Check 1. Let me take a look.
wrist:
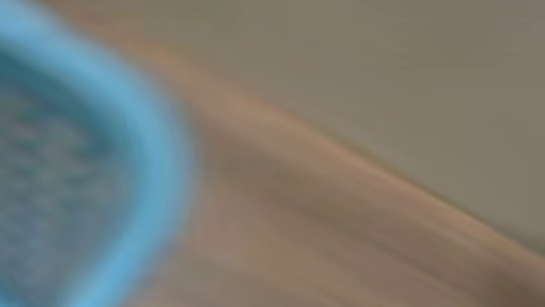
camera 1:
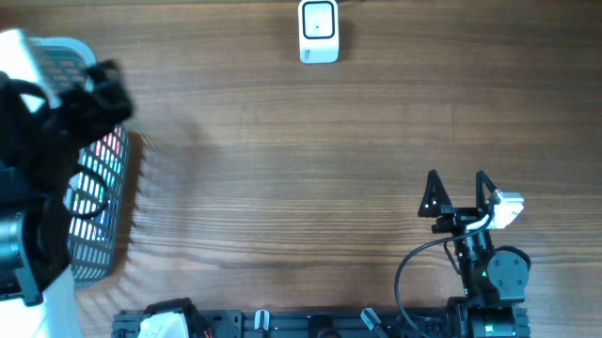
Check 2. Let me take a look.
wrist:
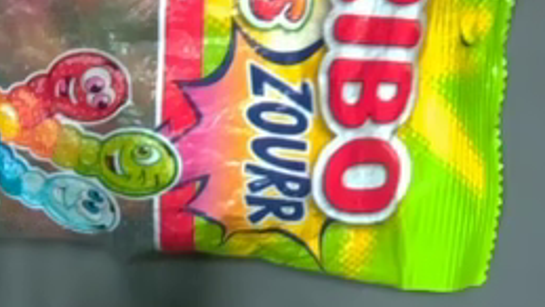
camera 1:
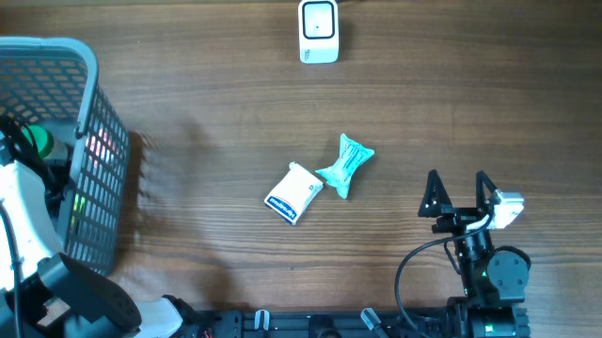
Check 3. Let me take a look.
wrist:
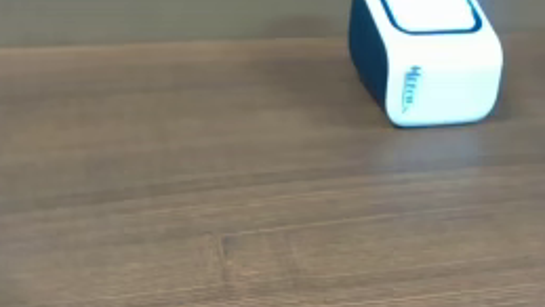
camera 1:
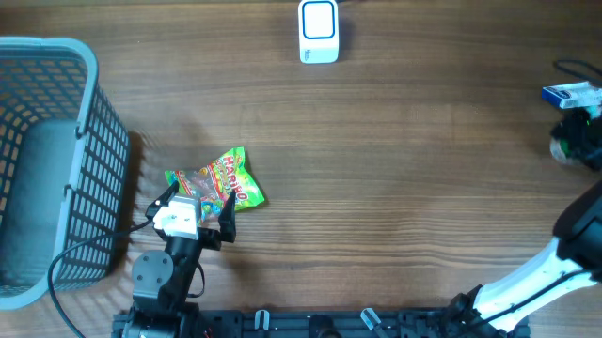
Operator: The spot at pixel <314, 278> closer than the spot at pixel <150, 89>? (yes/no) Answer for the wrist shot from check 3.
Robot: yes
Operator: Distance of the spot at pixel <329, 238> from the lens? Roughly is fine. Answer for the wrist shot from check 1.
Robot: 654 mm
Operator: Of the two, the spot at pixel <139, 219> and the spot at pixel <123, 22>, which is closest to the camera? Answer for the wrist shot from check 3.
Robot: the spot at pixel <139, 219>
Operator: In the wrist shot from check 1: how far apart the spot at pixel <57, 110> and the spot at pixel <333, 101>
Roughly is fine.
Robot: 407 mm
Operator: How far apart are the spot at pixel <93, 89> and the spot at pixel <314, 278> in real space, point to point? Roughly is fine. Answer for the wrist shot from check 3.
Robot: 262 mm
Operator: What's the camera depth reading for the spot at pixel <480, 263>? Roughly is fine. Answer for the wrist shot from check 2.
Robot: 173 mm
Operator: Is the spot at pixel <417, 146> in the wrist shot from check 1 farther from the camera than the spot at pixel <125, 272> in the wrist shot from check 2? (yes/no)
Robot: yes
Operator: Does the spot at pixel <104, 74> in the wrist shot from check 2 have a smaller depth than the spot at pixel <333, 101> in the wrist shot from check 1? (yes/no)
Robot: yes
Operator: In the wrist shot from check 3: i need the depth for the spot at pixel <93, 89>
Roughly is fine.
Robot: 533 mm
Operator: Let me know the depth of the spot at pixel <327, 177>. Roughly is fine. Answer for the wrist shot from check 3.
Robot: 445 mm
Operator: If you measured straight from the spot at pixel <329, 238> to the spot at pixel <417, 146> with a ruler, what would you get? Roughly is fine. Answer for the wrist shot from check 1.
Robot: 133 mm
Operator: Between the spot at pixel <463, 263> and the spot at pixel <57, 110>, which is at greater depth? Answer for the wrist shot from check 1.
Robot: the spot at pixel <463, 263>
